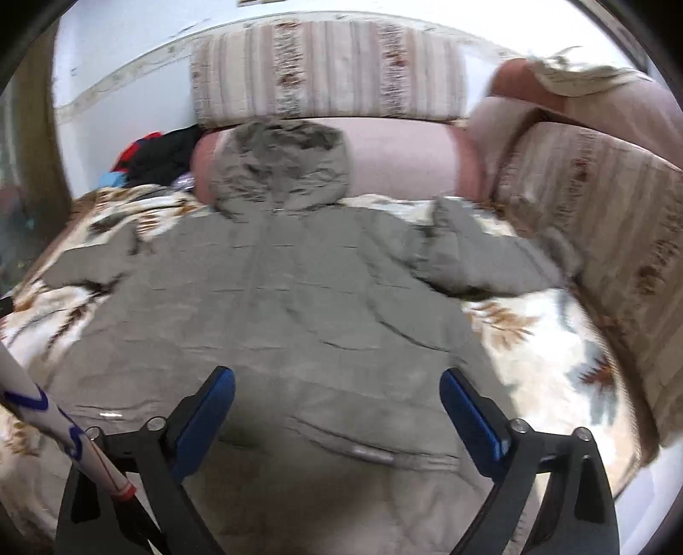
Is pixel <277, 489> at a shallower depth than the leaf-patterned blanket at <534, 342>? Answer yes or no.
Yes
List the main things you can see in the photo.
A grey coat, a leaf-patterned cover, striped and pink cushions, a small pile of clothes, and two gripper fingers.
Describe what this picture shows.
A grey coat with a high collar is spread out on a leaf-patterned cover, with striped and pink cushions around it and a gripper's two fingers in the foreground.
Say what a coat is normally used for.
Keeping a person warm outdoors
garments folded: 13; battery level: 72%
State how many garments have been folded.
13 garments
The grey hooded coat at <273, 299>: more than 6 inches from the lens or not? Answer yes or no.
Yes
